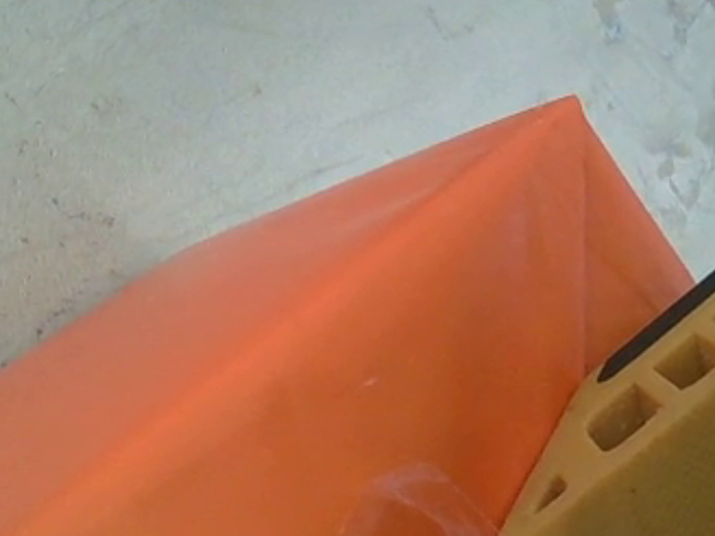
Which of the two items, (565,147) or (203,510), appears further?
(565,147)

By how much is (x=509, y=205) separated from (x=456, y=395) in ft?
0.103

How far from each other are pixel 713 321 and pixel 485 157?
4.0 centimetres

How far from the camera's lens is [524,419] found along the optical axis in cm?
11.7

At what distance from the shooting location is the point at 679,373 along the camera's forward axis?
118mm

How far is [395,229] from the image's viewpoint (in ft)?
0.370

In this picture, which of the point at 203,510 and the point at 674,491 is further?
the point at 674,491

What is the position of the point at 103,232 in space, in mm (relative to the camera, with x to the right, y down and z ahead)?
(-75, -10, 251)

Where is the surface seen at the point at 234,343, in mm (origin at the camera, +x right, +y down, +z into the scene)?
(-15, 9, 100)

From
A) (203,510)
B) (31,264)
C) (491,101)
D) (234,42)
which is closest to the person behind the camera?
(203,510)

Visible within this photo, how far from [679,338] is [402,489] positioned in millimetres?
47

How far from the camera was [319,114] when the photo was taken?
314 mm

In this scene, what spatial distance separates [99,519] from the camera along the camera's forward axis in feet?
0.268

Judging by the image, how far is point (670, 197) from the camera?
1.474 ft

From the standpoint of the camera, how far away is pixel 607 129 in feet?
1.399

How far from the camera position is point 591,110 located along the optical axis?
16.61 inches

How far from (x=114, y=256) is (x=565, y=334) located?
16.2cm

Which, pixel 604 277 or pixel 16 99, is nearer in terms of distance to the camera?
pixel 604 277

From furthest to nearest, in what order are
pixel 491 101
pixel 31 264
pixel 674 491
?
pixel 491 101 > pixel 31 264 > pixel 674 491

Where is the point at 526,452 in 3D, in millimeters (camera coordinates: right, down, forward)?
(23, 26, 117)

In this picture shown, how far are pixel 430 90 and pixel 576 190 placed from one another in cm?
22.5

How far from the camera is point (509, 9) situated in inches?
15.70

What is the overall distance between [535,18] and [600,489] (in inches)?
13.45
